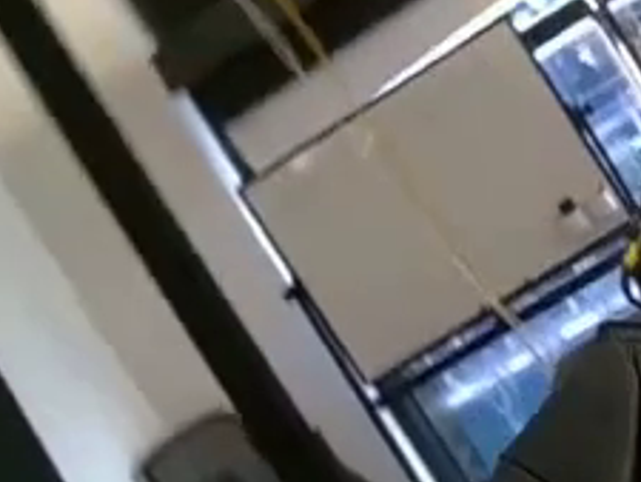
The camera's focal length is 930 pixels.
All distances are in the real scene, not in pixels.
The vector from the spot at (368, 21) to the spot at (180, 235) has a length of 2.9 m.
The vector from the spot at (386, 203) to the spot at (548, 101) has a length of 0.7 m.
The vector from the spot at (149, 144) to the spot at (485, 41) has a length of 1.3 m.
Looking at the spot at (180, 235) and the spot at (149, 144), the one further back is the spot at (149, 144).
